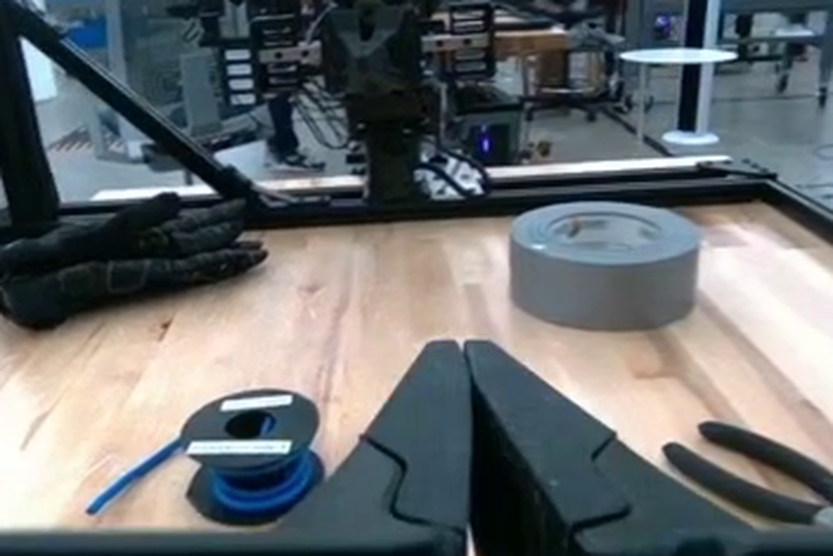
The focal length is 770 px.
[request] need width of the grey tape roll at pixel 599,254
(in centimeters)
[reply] 12.4 cm
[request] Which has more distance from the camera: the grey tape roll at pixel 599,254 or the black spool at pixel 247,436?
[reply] the grey tape roll
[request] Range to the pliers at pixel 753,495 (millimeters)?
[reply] 346 mm
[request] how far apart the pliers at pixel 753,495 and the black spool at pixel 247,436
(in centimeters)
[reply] 24.0 cm
